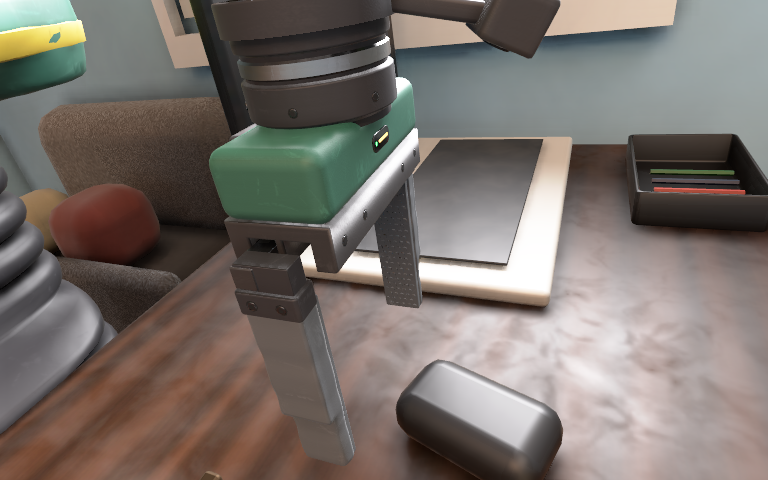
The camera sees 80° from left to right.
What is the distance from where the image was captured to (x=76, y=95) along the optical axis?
1.203 meters

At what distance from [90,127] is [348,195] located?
3.806ft

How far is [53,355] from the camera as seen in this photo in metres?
0.416

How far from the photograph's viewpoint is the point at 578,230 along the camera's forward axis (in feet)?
1.650

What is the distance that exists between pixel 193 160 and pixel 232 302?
629mm

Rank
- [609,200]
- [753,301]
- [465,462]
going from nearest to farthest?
[465,462] < [753,301] < [609,200]

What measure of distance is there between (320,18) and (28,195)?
4.003 feet

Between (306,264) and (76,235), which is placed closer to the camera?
(306,264)

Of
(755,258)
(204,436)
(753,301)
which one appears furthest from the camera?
(755,258)

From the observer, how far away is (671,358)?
33.7 centimetres

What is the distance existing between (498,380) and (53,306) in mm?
434

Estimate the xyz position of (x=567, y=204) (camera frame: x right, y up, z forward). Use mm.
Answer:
(222, 43, 556)

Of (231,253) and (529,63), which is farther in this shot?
(529,63)

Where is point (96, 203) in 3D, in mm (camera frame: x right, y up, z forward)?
(-575, 73, 921)

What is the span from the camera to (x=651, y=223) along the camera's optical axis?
1.598ft

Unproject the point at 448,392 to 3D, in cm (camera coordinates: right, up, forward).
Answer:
(4.1, -9.8, 29.5)

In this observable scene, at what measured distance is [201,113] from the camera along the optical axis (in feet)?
3.171

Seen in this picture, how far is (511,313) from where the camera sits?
0.403 metres

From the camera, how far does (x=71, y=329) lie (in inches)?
17.37

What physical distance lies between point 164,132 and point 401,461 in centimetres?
93.2

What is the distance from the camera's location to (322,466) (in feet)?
0.987

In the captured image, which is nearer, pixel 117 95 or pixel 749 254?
pixel 749 254

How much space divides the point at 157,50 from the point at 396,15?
1.966ft
